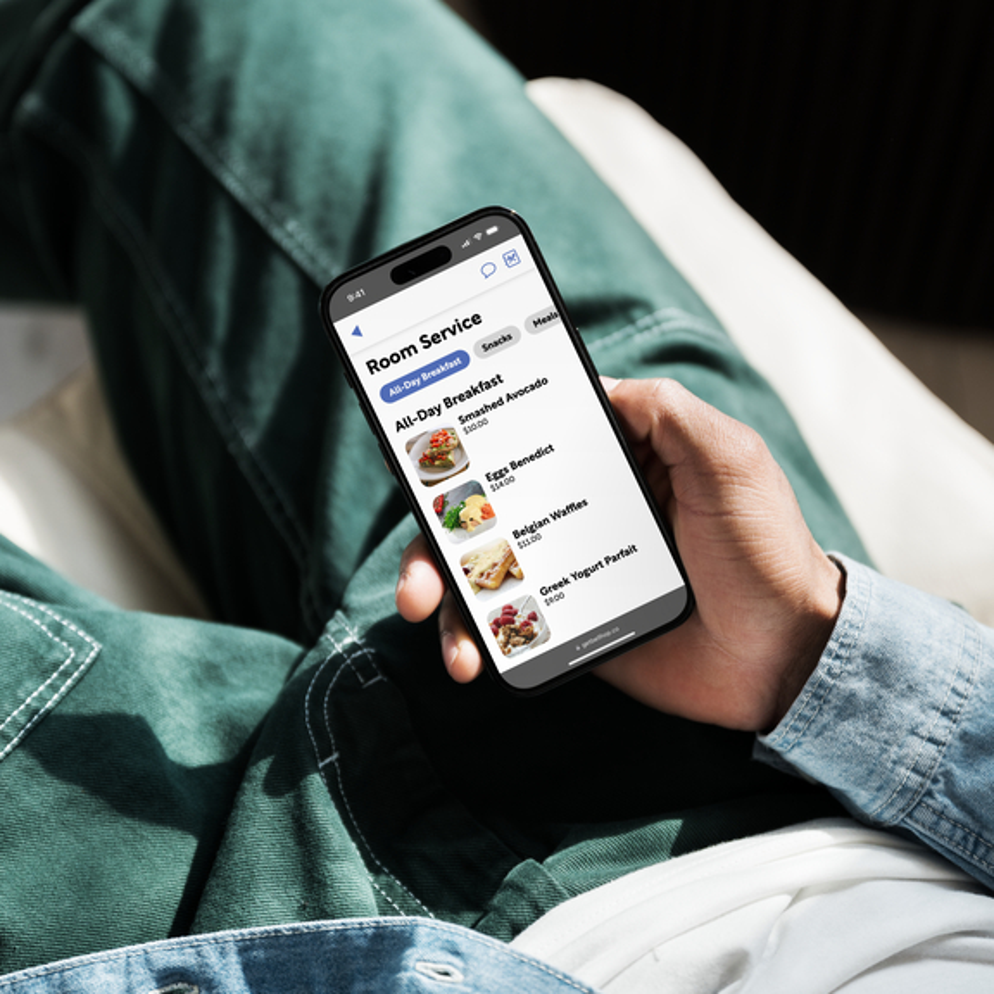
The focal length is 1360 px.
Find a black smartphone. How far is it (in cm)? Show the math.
Position in the image: (508, 449)
Edges: (411, 242), (604, 660)
Size in pixels = sqrt((604 - 411)^2 + (660 - 242)^2) = 460 px
Physical size ≈ 14.0 cm
Depth = focal length * physical size / size in pixels = 1360 * 14.0 / 460 = 41.4 cm
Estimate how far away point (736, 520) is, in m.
0.401
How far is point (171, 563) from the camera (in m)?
0.557
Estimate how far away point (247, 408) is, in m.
0.485
